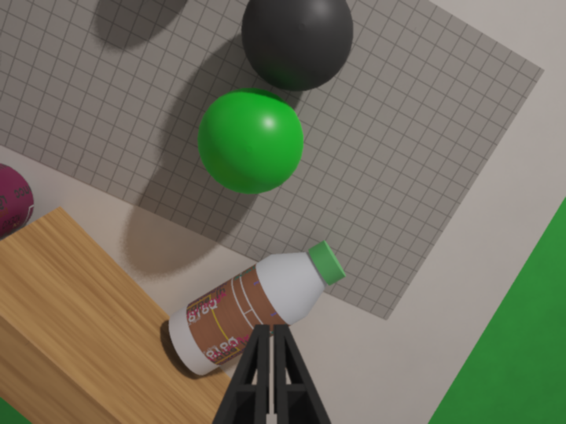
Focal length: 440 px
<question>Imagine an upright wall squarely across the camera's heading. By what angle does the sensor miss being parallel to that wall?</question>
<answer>roughly 74°</answer>
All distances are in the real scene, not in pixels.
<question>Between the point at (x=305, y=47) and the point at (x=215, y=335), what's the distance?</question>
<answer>roughly 7.5 inches</answer>
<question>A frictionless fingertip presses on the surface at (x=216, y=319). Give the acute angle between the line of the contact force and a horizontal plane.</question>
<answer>roughly 57°</answer>
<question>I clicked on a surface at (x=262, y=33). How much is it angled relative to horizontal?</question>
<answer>roughly 37°</answer>
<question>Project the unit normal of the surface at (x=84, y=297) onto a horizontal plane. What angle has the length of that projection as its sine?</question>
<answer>roughly 90°</answer>
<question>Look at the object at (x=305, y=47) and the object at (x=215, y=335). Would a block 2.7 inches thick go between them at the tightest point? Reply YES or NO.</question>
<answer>YES</answer>
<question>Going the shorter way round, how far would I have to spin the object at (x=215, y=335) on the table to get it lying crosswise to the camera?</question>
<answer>roughly 32°</answer>
